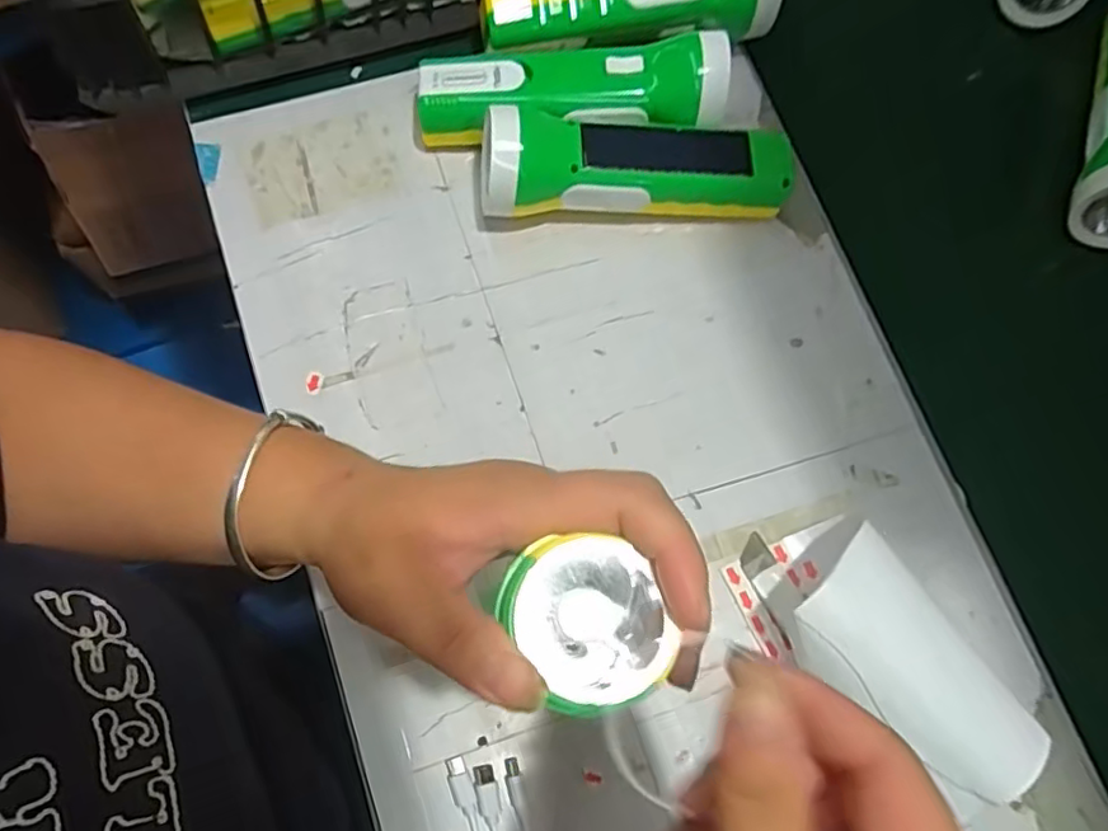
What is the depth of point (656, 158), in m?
0.362
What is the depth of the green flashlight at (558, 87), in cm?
39.7
